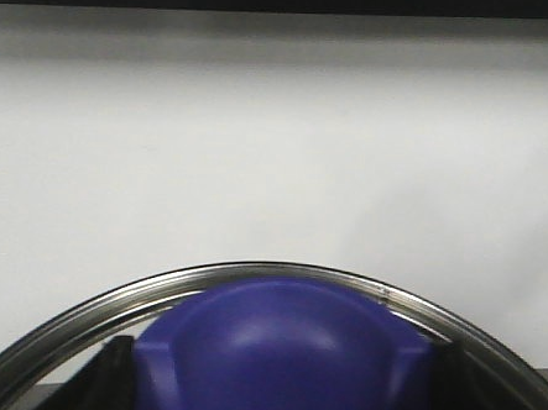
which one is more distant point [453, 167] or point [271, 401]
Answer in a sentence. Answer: Between point [453, 167] and point [271, 401], the one lying at greater depth is point [453, 167].
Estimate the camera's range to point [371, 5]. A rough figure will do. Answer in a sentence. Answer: Looking through the camera, point [371, 5] is about 12 inches away.
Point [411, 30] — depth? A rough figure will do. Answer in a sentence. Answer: Along the camera's viewing axis, point [411, 30] is 15 inches out.
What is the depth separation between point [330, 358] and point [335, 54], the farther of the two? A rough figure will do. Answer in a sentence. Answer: The depth offset of point [335, 54] relative to point [330, 358] is 10 inches.
